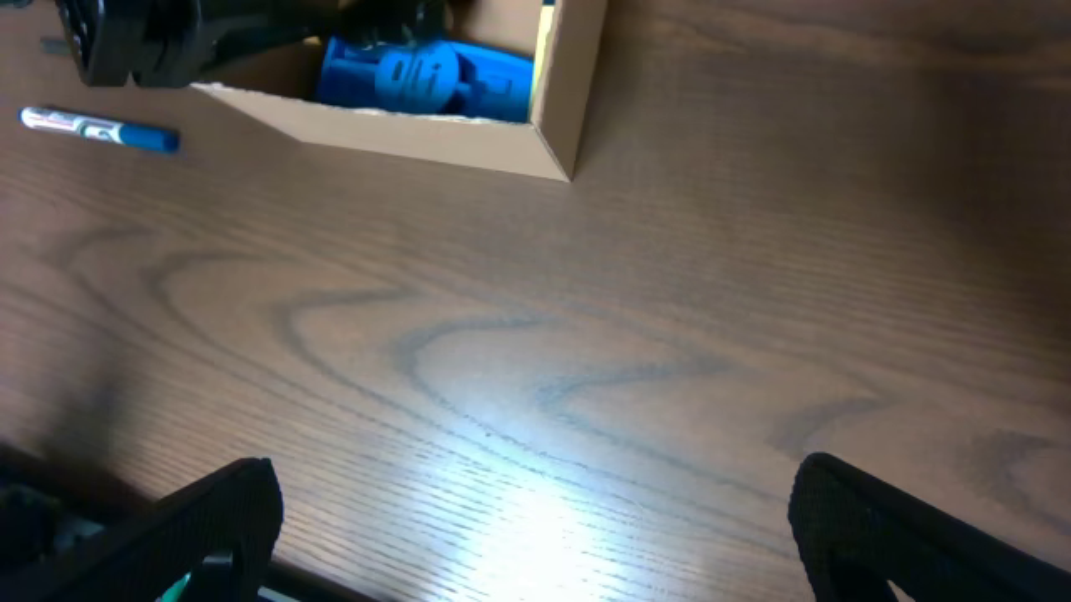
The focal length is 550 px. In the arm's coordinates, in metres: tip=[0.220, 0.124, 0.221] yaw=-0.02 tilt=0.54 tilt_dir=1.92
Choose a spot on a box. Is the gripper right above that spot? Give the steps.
Box: at (280, 66)
Spot straight below the gripper: (615, 384)
Error right in the picture ≈ -0.203 m
Error up in the picture ≈ 0.197 m
Picture right, in the arm's axes = (cos(yaw), sin(yaw)) = (cos(-0.02), sin(-0.02)) = (1.000, -0.020)
Picture up, in the arm's axes = (-sin(yaw), cos(yaw)) = (0.020, 1.000)
Move = error right × picture right + error up × picture up = -0.203 × (1.000, -0.020) + 0.197 × (0.020, 1.000) = (-0.199, 0.201) m
Target = tip + move = (0.220, 0.124) + (-0.199, 0.201) = (0.021, 0.325) m
Length of the move = √((-0.199)² + 0.201²) = 0.283 m
Lined up (within 0.02 m)? 0.283 ≥ 0.02, so no
